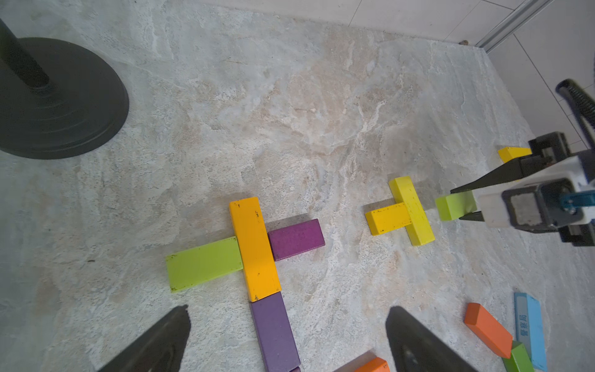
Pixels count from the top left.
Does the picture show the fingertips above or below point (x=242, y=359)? Above
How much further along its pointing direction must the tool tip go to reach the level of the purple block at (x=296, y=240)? Around 0.108 m
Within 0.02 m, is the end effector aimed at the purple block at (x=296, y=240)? No
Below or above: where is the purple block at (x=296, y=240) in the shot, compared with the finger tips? Above
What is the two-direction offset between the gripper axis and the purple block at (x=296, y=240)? 0.008 m right, 0.046 m down
